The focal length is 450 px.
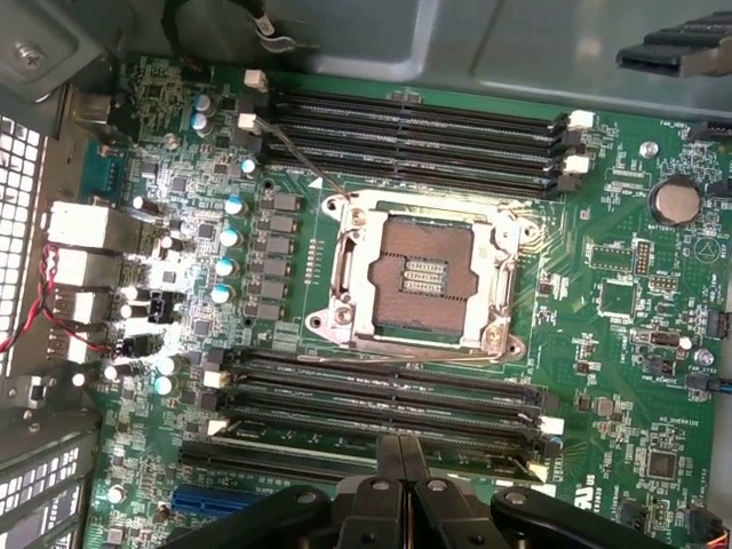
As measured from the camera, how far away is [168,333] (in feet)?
0.706

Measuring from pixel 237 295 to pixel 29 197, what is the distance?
9.2 cm

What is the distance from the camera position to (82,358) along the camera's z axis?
199 mm

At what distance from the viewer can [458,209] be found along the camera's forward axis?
0.214 metres

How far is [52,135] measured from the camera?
18.6 centimetres

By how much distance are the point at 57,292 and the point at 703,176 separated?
11.99 inches

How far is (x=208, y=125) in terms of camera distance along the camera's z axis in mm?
214

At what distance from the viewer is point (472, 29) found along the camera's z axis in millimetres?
173

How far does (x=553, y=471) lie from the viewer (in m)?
0.207

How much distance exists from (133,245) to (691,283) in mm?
265

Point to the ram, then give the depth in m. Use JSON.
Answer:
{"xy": [308, 437], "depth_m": 0.210}

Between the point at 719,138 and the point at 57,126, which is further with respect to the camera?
the point at 719,138

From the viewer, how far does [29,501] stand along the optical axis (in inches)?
6.82

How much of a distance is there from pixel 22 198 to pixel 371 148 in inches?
5.76

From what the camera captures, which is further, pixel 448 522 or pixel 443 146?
pixel 443 146

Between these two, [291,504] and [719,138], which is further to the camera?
[719,138]

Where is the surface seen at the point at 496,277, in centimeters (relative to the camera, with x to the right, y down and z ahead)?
(6.1, -0.1, 20.9)

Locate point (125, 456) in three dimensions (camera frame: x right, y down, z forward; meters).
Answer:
(-0.115, 0.085, 0.213)
